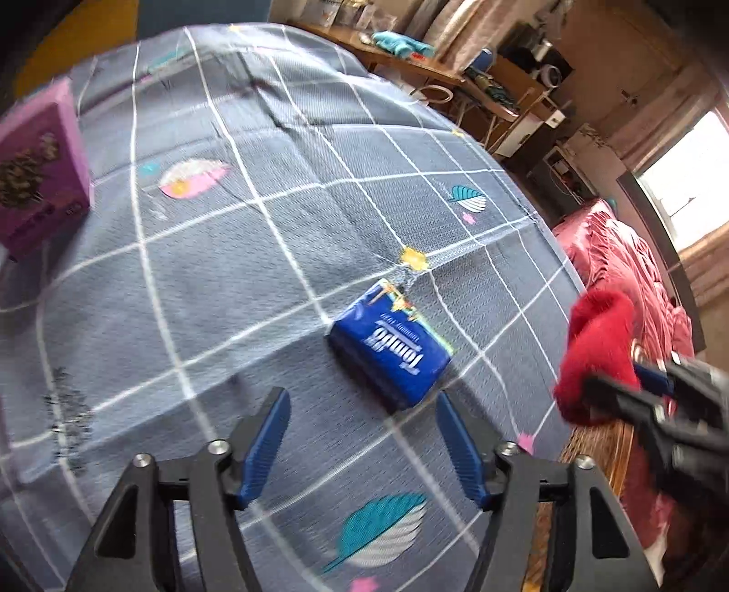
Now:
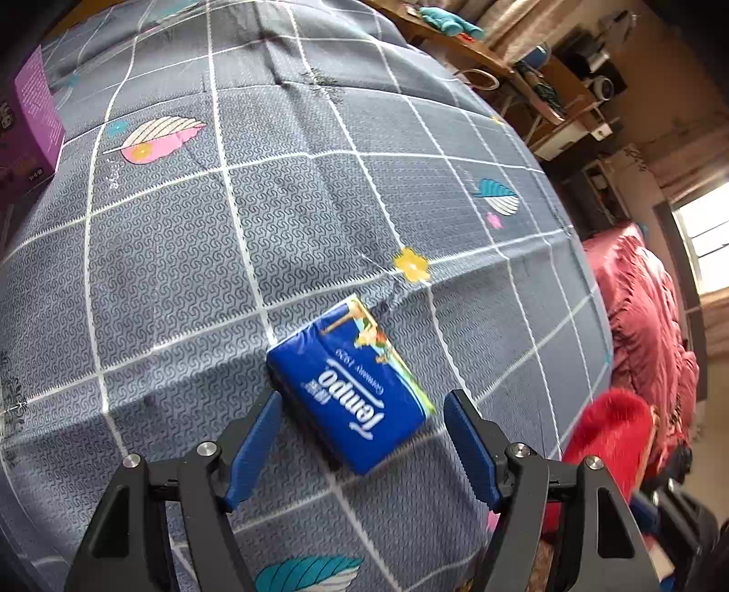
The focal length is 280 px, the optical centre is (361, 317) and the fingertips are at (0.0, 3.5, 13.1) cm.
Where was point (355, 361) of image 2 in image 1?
[395, 320]
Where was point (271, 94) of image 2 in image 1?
[277, 137]
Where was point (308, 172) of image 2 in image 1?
[324, 198]
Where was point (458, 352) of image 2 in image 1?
[461, 317]
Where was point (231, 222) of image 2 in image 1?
[275, 240]
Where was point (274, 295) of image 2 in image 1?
[322, 289]
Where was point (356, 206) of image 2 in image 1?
[365, 220]
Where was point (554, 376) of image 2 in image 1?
[542, 332]
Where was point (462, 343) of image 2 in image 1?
[462, 311]
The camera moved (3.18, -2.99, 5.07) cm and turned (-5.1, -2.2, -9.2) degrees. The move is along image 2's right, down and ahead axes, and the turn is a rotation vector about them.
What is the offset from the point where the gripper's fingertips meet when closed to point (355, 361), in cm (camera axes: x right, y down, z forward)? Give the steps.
Match in image 1: (395, 320)
Lens distortion: small
Without the rotation = (395, 320) rotated by (5.1, 2.2, 9.2) degrees = (407, 301)
Shift in y = 301 − 361 = -60 px
Pixels from centre = 301 − 317 = -16 px
Depth = (focal length × move down − pixels from centre × move ahead) / shift = (280 × (-2.99) − (-16) × 5.07) / (-60) = (-837.2 − (-81.12)) / (-60) = -756.08 / (-60) = 12.6 cm
Right of the camera = (x − centre x) × depth / focal length = (355 − 361) × 12.6 / 280 = -0.3 cm
Down from the camera = (y − centre y) × depth / focal length = (361 − 317) × 12.6 / 280 = 2.0 cm
From the fingertips = (right, down, depth) − fingertips = (-0.3, 2.0, 12.6) − (0.0, 3.5, 13.1) = (-0.3, -1.5, -0.5) cm
Between the fingers? maybe
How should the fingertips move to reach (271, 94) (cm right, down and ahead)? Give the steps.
Match in image 1: (277, 137)
Lens distortion: too large to triangulate
Estimated depth ≈ 17.9 cm
Right of the camera ≈ -8.0 cm
Down from the camera ≈ -19.7 cm
From the fingertips = (right, down, depth) − fingertips = (-8.0, -19.7, 17.9) − (0.0, 3.5, 13.1) = (-8.0, -23.2, 4.8) cm
Between the fingers? no
